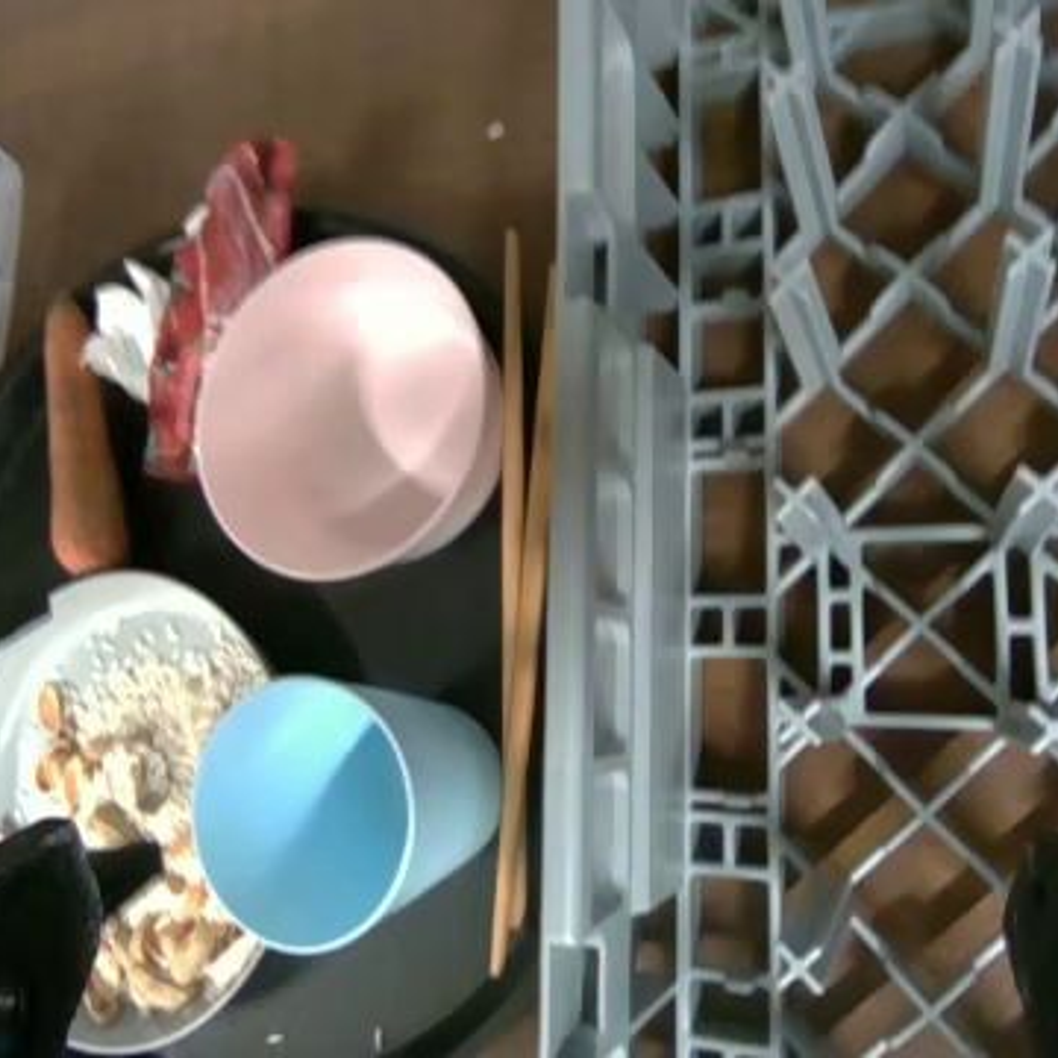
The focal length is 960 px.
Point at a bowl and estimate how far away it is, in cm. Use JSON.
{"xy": [348, 424], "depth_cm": 38.3}
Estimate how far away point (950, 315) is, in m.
0.290
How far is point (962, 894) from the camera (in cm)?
27.5
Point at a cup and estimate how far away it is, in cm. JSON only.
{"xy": [348, 780], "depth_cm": 32.1}
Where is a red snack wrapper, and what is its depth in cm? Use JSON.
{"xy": [236, 248], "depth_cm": 37.5}
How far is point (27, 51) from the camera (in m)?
0.511
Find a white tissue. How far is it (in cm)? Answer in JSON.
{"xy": [119, 351], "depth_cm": 41.4}
